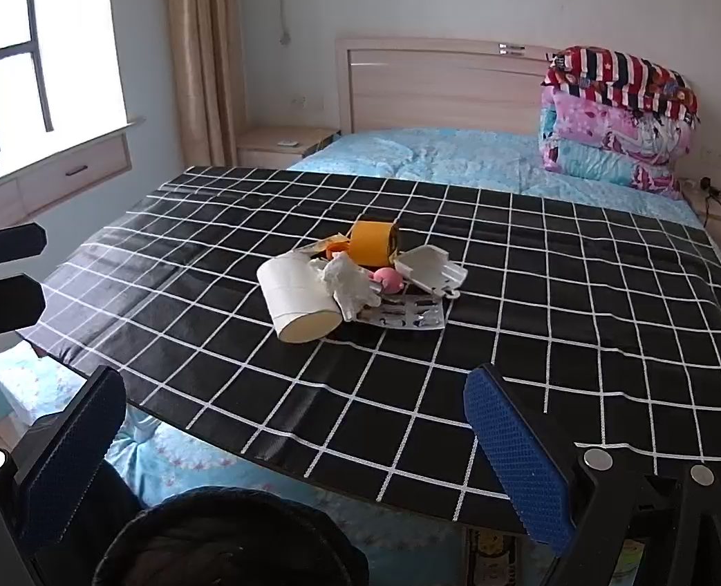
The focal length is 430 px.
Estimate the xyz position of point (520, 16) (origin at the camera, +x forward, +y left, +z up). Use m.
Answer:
(1.535, -0.781, 1.220)

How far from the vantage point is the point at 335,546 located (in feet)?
0.992

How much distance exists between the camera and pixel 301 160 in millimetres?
1763

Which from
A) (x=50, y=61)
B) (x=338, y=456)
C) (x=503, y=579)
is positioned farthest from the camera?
(x=50, y=61)

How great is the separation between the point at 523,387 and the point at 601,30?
1.929m

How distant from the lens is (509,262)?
0.444 m

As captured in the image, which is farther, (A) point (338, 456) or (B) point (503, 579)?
(B) point (503, 579)

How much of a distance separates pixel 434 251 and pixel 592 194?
1.165 meters

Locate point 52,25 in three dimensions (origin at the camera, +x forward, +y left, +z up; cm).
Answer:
(141.0, 153.1, 135.3)

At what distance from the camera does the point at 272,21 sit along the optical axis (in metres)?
1.963

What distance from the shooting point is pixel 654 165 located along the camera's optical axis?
1.299 meters

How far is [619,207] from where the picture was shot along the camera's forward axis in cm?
120.4

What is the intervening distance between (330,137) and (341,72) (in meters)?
0.352

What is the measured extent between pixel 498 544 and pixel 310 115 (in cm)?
223.9

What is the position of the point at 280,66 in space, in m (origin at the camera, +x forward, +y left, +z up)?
(2.100, 0.421, 1.261)

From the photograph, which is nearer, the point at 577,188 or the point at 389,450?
the point at 389,450

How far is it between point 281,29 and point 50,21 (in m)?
1.288

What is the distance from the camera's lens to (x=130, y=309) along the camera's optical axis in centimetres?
39.1

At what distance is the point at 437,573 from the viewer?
0.409m

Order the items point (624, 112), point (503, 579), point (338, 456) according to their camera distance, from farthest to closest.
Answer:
point (624, 112) > point (503, 579) > point (338, 456)

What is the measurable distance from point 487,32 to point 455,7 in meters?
0.184

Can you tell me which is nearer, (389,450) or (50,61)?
(389,450)

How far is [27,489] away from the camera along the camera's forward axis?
5.8cm
